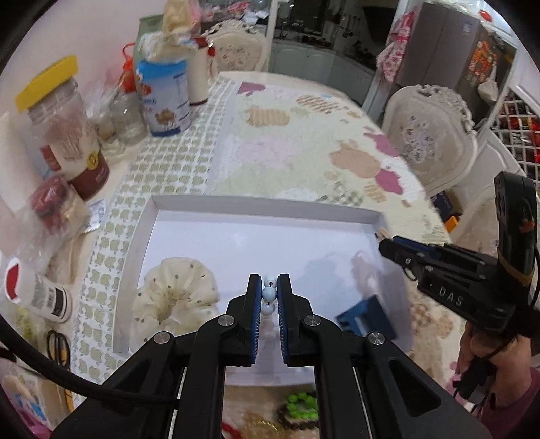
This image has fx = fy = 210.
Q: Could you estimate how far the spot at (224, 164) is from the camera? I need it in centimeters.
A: 33.9 centimeters.
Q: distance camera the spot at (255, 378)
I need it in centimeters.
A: 16.0 centimeters.
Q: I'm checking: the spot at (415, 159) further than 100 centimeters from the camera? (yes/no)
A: No.
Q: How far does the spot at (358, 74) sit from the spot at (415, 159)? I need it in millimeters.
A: 2015 millimeters.
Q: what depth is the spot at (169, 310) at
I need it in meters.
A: 0.179 meters.
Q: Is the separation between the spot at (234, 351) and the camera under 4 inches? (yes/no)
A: Yes.
